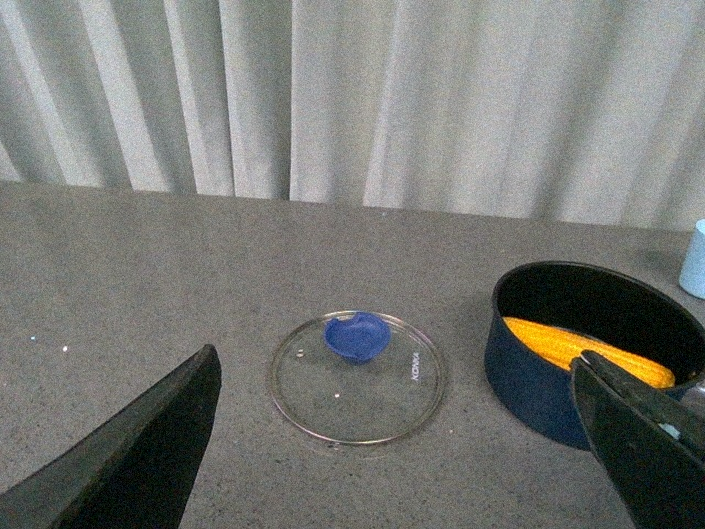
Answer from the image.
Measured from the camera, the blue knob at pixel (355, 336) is 0.399 metres away.
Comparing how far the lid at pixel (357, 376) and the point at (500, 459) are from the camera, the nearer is the point at (500, 459).
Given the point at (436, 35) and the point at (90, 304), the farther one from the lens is the point at (436, 35).
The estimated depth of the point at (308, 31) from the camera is 0.606 metres.
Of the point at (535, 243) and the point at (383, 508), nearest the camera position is the point at (383, 508).
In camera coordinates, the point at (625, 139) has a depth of 0.619 metres.
